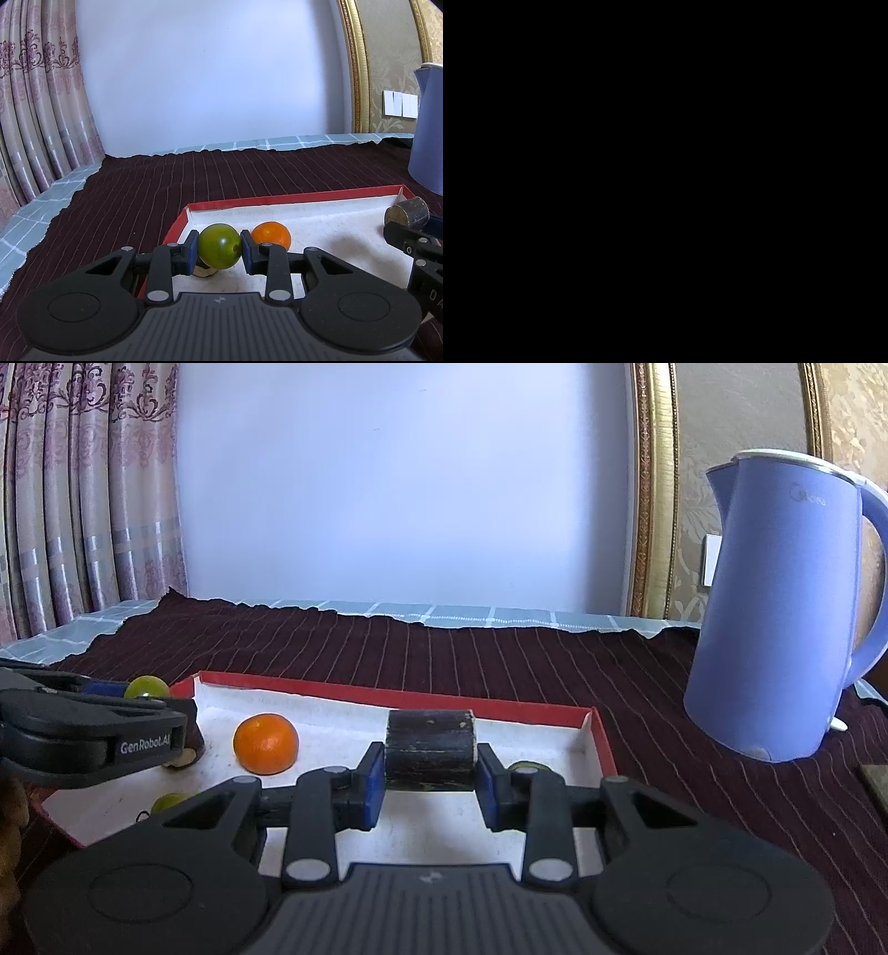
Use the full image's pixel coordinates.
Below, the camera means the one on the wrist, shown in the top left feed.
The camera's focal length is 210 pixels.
1. what is distance of the round green fruit at (220,245) to the camera
12.9 cm.
2. Estimate depth: the orange at (273,235).
19.7 cm.
3. Estimate the camera's range to the point at (341,115).
68.3 cm.
4. Ranking the point at (88,105) and the point at (253,27) by distance from the camera, which comes out farther?
The point at (88,105).
5. I'd like the distance from the camera to the point at (364,46).
44.1 cm.
6. Of the point at (121,131) and the point at (344,65), which has the smaller depth?
The point at (344,65).
7. Give me the depth of the point at (351,277).
6.2 cm.
8. how far away is the orange at (273,235) from the round green fruit at (220,245)
8.7 cm.
